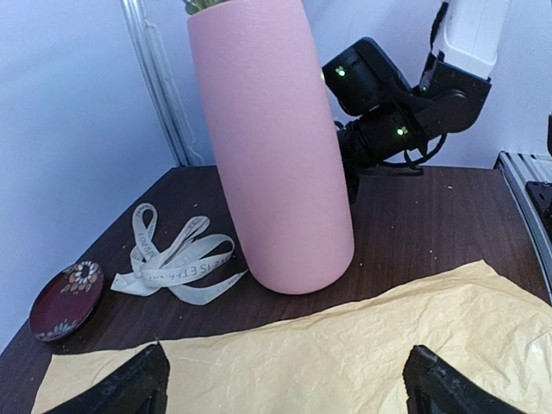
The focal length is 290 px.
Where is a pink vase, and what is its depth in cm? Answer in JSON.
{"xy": [255, 58], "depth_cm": 17.5}
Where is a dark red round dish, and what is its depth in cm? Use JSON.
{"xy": [67, 299], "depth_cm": 34.8}
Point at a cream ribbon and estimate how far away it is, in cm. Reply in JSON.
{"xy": [152, 273], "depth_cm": 31.5}
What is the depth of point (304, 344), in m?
0.25
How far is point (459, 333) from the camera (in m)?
0.20
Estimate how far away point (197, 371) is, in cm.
24.1
